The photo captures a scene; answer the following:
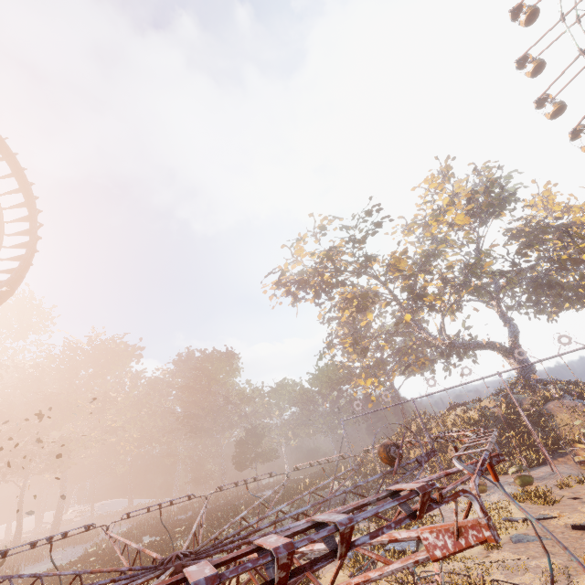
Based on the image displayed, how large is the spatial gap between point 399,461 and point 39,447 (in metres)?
53.5

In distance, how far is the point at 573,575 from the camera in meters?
7.52

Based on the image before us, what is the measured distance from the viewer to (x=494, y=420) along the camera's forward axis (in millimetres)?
24516

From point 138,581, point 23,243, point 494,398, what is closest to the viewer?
point 138,581

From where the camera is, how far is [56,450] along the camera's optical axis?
1825 inches

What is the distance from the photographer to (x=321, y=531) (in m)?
1.24

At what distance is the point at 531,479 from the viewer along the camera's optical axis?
16422mm

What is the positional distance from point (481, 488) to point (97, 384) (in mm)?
71250

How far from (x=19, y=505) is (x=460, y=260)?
6706cm

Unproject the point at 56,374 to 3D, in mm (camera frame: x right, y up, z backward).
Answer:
(-43167, -14946, -53438)

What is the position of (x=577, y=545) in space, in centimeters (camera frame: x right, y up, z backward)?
(926, -822, -952)

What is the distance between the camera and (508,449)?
22375mm

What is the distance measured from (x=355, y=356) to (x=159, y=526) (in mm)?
37116

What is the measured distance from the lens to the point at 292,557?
1152 millimetres

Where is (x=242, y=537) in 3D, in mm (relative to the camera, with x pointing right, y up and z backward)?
(-818, -4028, -4801)

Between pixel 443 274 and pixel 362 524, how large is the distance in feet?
78.0

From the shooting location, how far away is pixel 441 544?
6.00ft

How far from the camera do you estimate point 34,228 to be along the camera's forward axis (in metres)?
15.6

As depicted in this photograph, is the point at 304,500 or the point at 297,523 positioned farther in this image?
the point at 304,500

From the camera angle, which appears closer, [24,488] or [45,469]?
[24,488]

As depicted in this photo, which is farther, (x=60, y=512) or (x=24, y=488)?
(x=60, y=512)

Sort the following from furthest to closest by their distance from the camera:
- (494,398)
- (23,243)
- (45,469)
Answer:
(45,469) → (494,398) → (23,243)

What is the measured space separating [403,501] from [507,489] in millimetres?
22814
